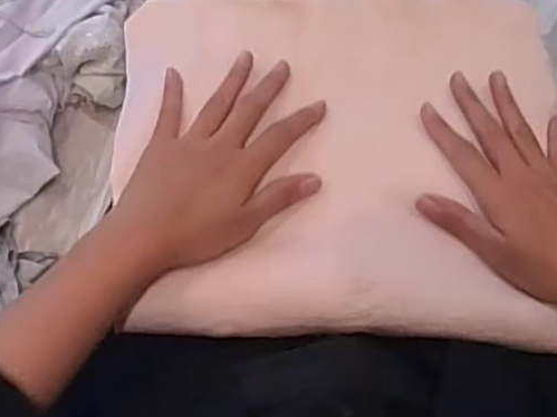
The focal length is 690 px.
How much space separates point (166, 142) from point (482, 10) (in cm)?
26.2

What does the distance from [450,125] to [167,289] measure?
8.96 inches

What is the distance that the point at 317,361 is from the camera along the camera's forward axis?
1.324ft

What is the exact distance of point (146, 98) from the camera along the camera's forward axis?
1.699 ft

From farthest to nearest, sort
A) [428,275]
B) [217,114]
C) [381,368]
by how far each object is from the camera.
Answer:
[217,114]
[428,275]
[381,368]

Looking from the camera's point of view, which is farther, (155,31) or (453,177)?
(155,31)

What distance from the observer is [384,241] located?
0.458 m

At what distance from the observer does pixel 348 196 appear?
1.585 ft

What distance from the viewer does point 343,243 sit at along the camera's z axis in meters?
0.462

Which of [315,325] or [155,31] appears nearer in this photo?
[315,325]

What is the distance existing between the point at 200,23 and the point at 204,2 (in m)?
0.019

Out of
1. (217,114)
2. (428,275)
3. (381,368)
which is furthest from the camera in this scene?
(217,114)

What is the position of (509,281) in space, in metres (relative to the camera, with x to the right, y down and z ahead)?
(0.148, 0.047, 0.436)

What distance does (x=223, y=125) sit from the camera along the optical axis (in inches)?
19.62

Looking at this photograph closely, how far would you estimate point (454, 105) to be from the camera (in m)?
0.498

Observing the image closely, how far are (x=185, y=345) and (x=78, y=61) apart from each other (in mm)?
790

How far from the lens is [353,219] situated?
472 mm

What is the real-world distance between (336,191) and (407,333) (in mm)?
111

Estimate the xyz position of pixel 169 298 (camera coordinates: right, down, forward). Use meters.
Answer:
(-0.067, 0.055, 0.443)

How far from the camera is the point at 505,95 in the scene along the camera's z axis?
491 mm

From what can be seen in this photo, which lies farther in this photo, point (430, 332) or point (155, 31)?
point (155, 31)

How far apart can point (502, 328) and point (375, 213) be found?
11.1cm

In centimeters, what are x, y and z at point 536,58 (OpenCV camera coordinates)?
(20.3, -11.8, 52.4)
